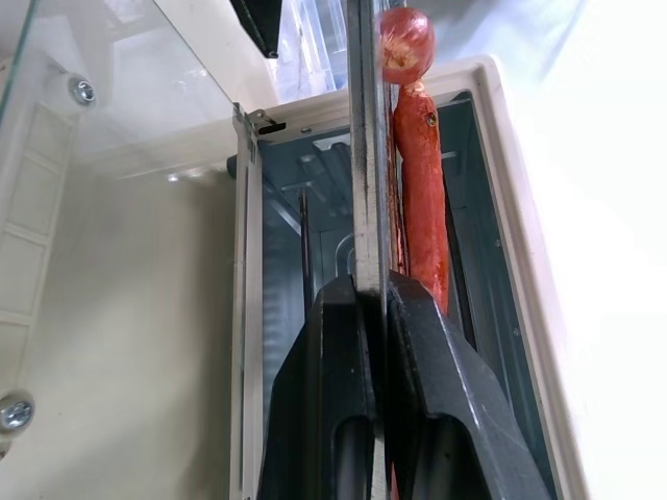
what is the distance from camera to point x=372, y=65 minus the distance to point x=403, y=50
Around -0.056m, I think.
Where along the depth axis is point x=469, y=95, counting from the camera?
Close to 0.254m.
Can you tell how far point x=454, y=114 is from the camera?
Depth: 0.265m.
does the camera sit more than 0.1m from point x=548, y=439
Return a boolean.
true
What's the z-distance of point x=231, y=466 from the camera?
0.221m, roughly.
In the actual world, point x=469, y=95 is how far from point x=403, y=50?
That's roughly 0.137m.
